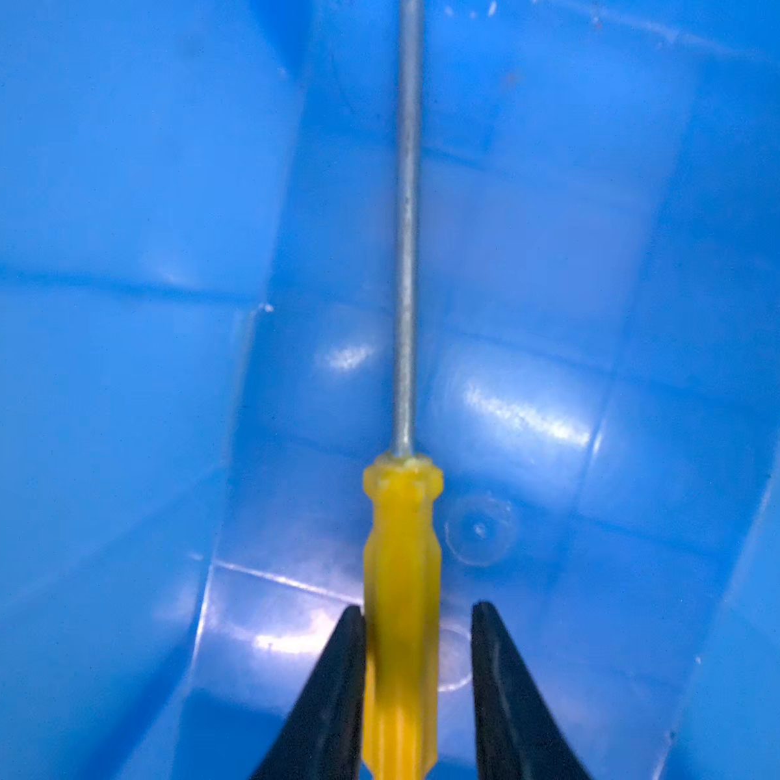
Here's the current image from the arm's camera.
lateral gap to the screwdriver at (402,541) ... 0.1 centimeters right
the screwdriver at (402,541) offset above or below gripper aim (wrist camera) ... 2.1 centimeters up
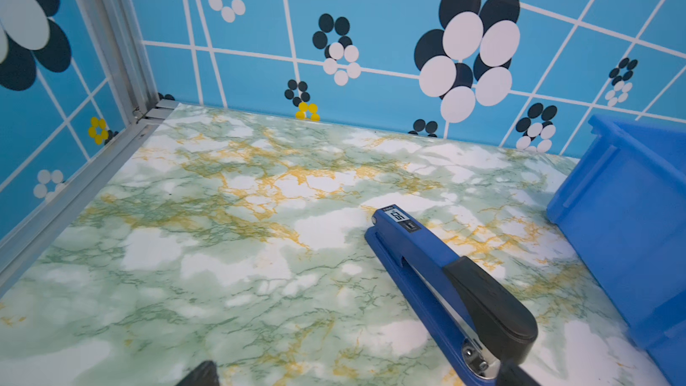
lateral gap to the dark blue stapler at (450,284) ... 6.9 centimeters right
